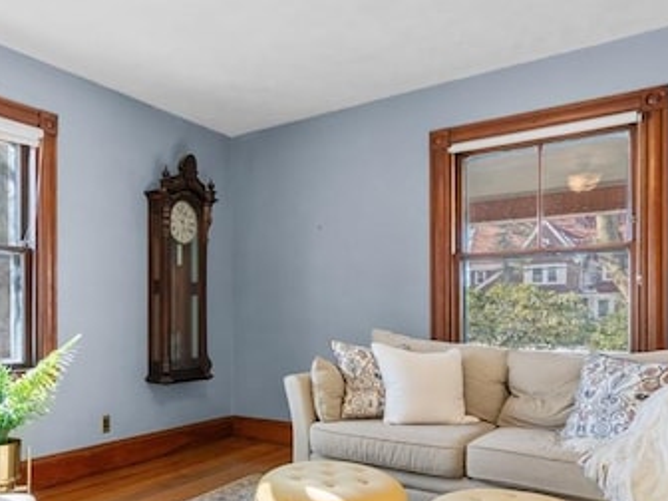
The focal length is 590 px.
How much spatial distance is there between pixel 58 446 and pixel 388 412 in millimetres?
2013

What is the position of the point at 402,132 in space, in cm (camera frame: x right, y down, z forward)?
(44, -82, 447)

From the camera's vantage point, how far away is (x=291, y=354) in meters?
4.74

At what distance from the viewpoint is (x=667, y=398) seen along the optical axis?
2.51 meters

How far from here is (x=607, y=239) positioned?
3906 mm

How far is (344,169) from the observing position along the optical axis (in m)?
4.66

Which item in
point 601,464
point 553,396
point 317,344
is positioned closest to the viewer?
point 601,464

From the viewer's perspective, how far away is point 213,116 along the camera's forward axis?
4.68 meters

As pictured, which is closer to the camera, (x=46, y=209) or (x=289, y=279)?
(x=46, y=209)

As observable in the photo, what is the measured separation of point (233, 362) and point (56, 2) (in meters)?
3.10

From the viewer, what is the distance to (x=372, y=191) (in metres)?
4.53

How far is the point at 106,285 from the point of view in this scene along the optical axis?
382 centimetres

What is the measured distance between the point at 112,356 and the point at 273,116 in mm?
2255

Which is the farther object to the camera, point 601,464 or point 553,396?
point 553,396

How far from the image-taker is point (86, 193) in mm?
3736

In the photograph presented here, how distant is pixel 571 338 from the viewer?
3.95 meters

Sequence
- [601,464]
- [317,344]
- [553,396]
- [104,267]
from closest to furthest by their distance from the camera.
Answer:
[601,464], [553,396], [104,267], [317,344]

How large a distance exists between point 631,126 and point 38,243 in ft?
11.6

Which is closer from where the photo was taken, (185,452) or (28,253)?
(28,253)

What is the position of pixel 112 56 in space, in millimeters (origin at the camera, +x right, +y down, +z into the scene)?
(-1349, -1173, 3516)

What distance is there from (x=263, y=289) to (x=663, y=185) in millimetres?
2711

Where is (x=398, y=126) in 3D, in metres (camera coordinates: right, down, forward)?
(0.41, -0.86, 4.49)

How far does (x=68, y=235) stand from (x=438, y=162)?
252 centimetres
